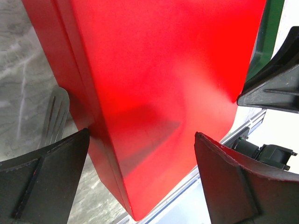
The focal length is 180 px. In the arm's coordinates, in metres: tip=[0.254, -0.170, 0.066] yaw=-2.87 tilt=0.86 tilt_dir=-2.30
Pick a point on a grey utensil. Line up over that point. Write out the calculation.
Grey utensil: pixel (56, 116)
Going straight down, the gripper lands at: (141, 134)
Error right in the picture: about -0.046 m
Error up in the picture: about 0.013 m
Picture right, in the arm's axes = (cos(yaw), sin(yaw)) = (cos(-2.87), sin(-2.87)) = (-0.963, -0.268)
Picture up, in the arm's axes = (-sin(yaw), cos(yaw)) = (0.268, -0.963)
Move = error right * picture right + error up * picture up = -0.046 * (-0.963, -0.268) + 0.013 * (0.268, -0.963) = (0.048, 0.000) m
Goal = tip + move = (0.254, -0.170) + (0.048, 0.000) = (0.302, -0.170) m
Distance to move = sqrt(0.048^2 + 0.000^2) = 0.048 m
Lined up already (within 0.02 m)? 0.048 >= 0.02, so no
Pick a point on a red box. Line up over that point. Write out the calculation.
Red box: pixel (159, 70)
Going straight down, the gripper lands at: (141, 134)
Error right in the picture: about 0.000 m
Error up in the picture: about 0.055 m
Picture right, in the arm's axes = (cos(yaw), sin(yaw)) = (cos(-2.87), sin(-2.87)) = (-0.963, -0.268)
Picture up, in the arm's axes = (-sin(yaw), cos(yaw)) = (0.268, -0.963)
Move = error right * picture right + error up * picture up = 0.000 * (-0.963, -0.268) + 0.055 * (0.268, -0.963) = (0.015, -0.053) m
Goal = tip + move = (0.254, -0.170) + (0.015, -0.053) = (0.269, -0.223) m
Distance to move = sqrt(0.015^2 + (-0.053)^2) = 0.055 m
Lined up already (within 0.02 m)? 0.055 >= 0.02, so no
